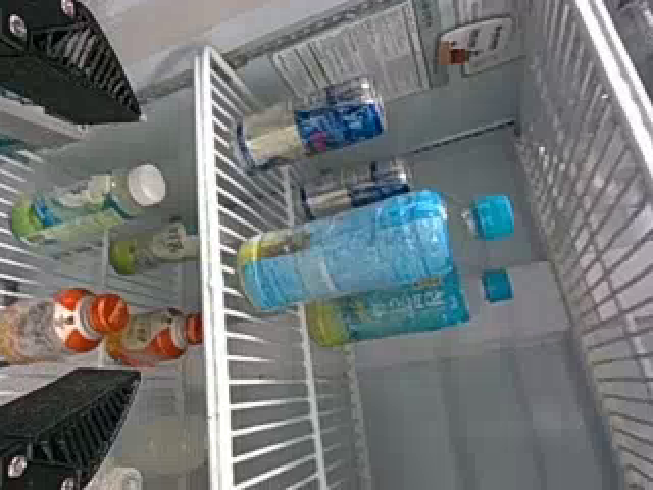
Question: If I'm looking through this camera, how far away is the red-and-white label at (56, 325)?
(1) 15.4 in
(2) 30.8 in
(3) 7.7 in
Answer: (1)

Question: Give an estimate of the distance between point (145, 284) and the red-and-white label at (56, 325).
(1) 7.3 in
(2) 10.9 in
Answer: (2)

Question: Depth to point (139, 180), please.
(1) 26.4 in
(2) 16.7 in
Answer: (2)

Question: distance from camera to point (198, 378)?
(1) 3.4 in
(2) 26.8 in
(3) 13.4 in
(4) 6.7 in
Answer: (2)

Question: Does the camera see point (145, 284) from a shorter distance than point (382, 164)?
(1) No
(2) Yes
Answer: (1)

